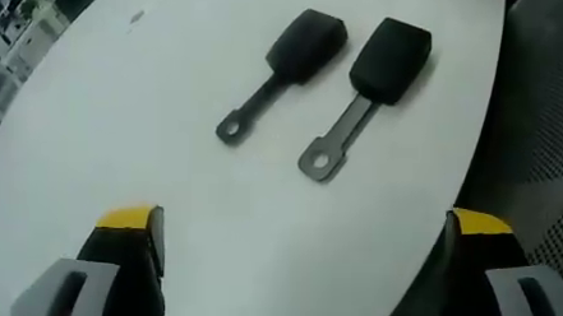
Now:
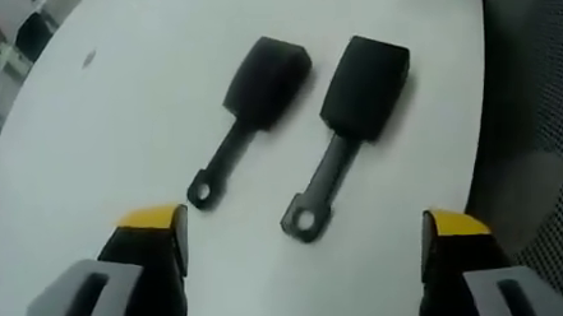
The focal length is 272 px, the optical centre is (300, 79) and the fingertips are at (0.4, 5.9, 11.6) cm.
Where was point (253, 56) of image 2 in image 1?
[298, 23]
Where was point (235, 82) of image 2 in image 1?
[279, 41]
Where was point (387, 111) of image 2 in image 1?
[408, 82]
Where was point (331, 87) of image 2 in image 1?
[361, 53]
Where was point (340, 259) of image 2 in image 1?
[349, 199]
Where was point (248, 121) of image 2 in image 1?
[284, 75]
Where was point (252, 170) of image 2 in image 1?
[281, 115]
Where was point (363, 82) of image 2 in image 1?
[389, 53]
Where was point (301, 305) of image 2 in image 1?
[303, 240]
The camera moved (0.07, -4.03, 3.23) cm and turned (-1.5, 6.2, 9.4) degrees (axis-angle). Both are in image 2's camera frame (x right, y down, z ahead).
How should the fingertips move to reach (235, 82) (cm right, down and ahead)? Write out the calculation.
Match in image 1: (279, 41)
Lens distortion: small
Without the rotation = (279, 41) rotated by (1.5, -6.2, -9.4) degrees = (242, 40)
Shift in y = 40 - 82 = -42 px
Pixels from centre = 40 - 79 = -39 px
Depth = (focal length * move down - pixels from centre * move ahead) / shift = (272 * (-4.03) - (-39) * 3.23) / (-42) = (-1096.16 - (-125.97)) / (-42) = -970.19 / (-42) = 23.1 cm
Right of the camera = (x - centre x) * depth / focal length = (235 - 300) * 23.1 / 272 = -5.5 cm
Down from the camera = (y - centre y) * depth / focal length = (82 - 79) * 23.1 / 272 = 0.3 cm
From the fingertips = (right, down, depth) - fingertips = (-5.5, 0.3, 23.1) - (0.4, 5.9, 11.6) = (-5.9, -5.6, 11.5) cm
Between the fingers? no
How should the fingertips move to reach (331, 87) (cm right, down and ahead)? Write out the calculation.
Match in image 1: (361, 53)
Lens distortion: small
Without the rotation = (361, 53) rotated by (1.5, -6.2, -9.4) degrees = (325, 39)
Shift in y = 39 - 87 = -48 px
Pixels from centre = 39 - 79 = -40 px
Depth = (focal length * move down - pixels from centre * move ahead) / shift = (272 * (-4.03) - (-40) * 3.23) / (-48) = (-1096.16 - (-129.2)) / (-48) = -966.96 / (-48) = 20.1 cm
Right of the camera = (x - centre x) * depth / focal length = (331 - 300) * 20.1 / 272 = 2.3 cm
Down from the camera = (y - centre y) * depth / focal length = (87 - 79) * 20.1 / 272 = 0.6 cm
From the fingertips = (right, down, depth) - fingertips = (2.3, 0.6, 20.1) - (0.4, 5.9, 11.6) = (1.9, -5.3, 8.5) cm
Between the fingers? no
